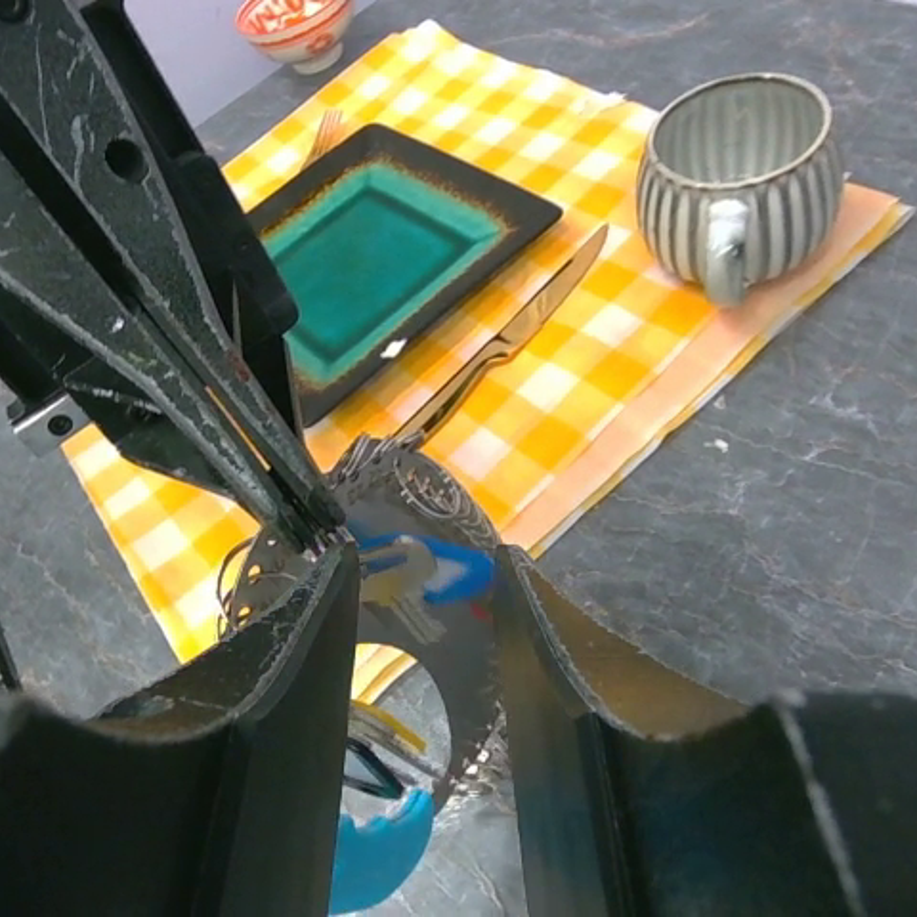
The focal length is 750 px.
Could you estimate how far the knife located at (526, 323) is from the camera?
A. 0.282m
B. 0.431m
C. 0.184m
B
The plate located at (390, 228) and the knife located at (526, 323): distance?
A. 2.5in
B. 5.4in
B
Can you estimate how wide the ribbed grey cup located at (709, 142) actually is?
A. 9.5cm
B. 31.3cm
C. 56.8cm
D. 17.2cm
A
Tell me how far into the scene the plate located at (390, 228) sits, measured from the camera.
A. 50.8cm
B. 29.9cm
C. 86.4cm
A
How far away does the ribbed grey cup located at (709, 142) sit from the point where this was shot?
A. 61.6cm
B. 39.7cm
B
